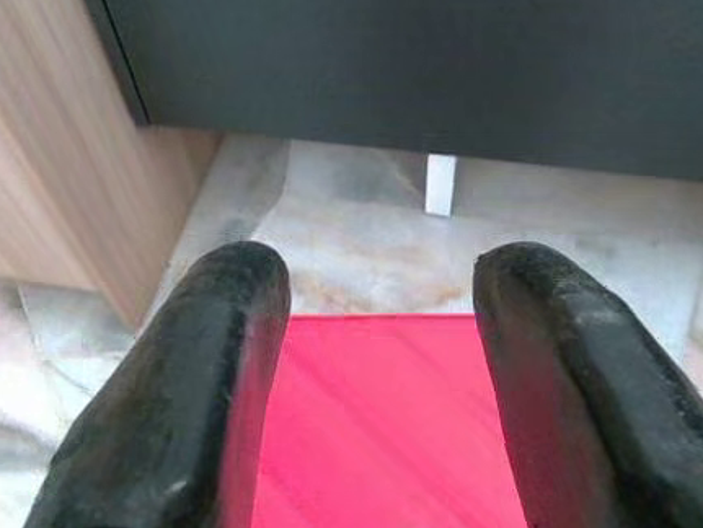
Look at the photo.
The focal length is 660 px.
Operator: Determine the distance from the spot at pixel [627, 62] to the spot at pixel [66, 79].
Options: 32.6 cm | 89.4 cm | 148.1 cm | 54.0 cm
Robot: 54.0 cm
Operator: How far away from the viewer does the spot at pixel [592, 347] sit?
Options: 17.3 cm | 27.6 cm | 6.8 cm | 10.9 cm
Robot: 6.8 cm
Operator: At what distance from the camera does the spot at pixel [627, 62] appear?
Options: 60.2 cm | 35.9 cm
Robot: 60.2 cm
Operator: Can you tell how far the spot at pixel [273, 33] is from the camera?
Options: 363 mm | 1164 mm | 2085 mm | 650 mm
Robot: 650 mm
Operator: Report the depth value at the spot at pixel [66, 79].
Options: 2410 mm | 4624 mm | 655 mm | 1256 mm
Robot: 655 mm
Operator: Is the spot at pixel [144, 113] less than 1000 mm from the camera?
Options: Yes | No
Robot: Yes
